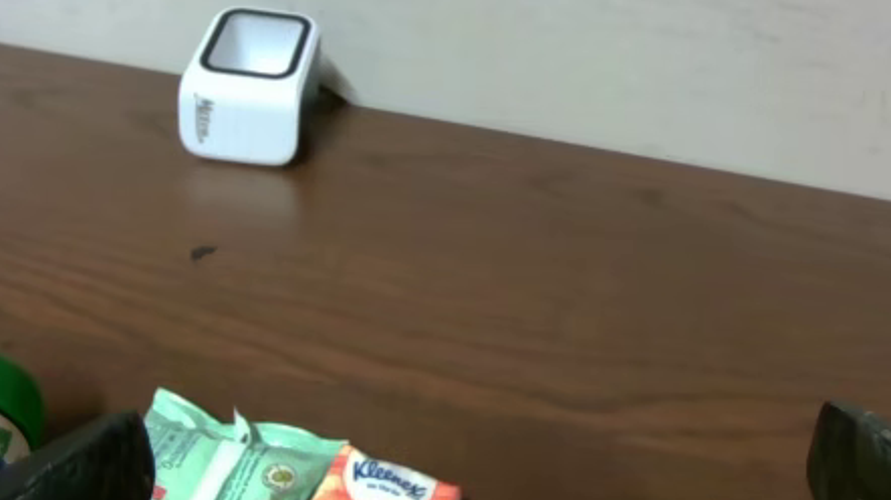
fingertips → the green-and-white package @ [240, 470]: 17.1 cm
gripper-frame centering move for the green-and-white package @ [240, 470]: left: 8.3 cm and down: 10.7 cm
